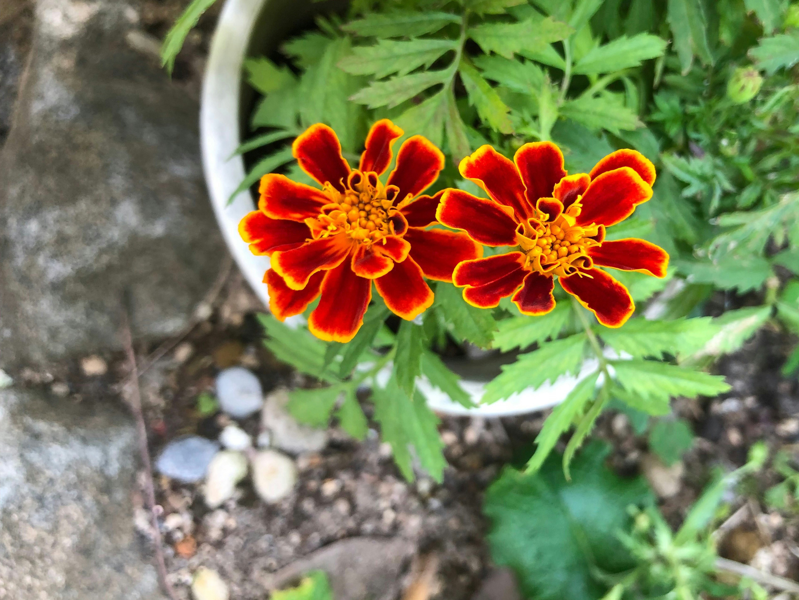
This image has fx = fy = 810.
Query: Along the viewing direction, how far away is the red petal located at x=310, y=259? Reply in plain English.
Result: Roughly 17.0cm from the viewpoint.
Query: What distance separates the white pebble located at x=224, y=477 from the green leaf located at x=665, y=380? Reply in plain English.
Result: Roughly 16.6cm in a straight line.
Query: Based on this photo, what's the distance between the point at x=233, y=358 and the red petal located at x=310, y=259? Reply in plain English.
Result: Roughly 15.0cm.
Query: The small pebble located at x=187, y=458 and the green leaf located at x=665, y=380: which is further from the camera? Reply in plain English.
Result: Farther: the small pebble
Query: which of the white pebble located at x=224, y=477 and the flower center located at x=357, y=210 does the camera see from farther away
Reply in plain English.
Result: The white pebble, by depth.
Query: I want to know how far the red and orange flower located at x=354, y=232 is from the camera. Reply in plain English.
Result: 17.8cm.
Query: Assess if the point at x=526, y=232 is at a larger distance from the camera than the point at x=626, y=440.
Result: No.
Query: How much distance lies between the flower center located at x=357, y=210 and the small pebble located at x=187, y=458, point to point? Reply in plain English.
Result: approx 15.3cm
